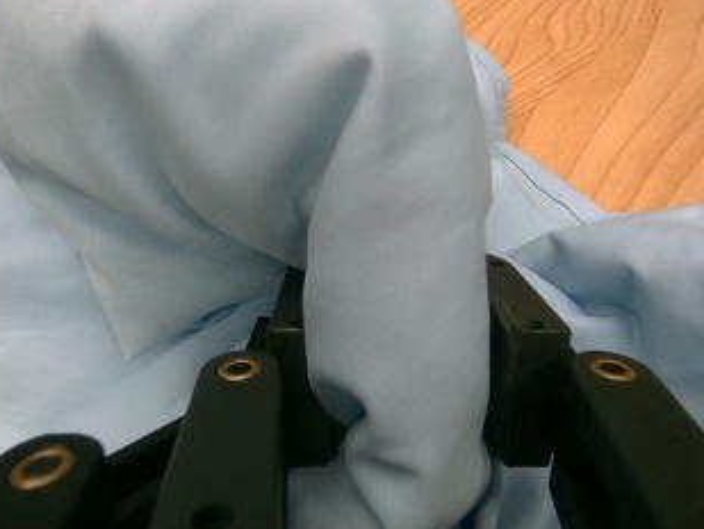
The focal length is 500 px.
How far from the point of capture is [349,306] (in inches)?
2.69

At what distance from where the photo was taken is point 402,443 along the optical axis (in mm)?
69

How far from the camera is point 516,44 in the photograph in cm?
19.6

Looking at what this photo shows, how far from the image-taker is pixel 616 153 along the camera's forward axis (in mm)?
167

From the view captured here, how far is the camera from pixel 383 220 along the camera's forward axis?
0.066 meters

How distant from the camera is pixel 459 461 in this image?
7.1cm

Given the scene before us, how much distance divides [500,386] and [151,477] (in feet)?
0.172

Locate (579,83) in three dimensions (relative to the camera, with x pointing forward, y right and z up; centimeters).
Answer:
(18.4, 8.5, 6.8)

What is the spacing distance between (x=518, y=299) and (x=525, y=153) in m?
0.100

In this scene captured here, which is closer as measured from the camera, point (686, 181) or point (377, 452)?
point (377, 452)

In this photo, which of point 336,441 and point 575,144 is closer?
point 336,441

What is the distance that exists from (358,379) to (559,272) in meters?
0.092

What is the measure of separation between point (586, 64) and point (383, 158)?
0.163m

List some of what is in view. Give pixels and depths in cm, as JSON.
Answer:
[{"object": "cloth", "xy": [402, 274], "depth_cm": 6.7}]

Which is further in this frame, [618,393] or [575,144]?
[575,144]

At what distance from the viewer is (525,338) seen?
0.073m

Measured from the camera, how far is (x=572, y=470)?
7.0 centimetres

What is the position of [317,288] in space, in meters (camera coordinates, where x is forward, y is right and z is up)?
(0.070, -0.005, -0.003)
